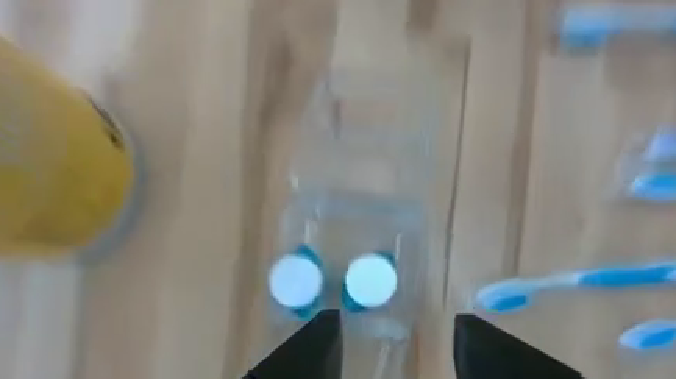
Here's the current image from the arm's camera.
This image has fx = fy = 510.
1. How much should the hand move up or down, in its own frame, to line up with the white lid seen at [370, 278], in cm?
down 3.9
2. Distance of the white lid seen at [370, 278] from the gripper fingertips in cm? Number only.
12.1
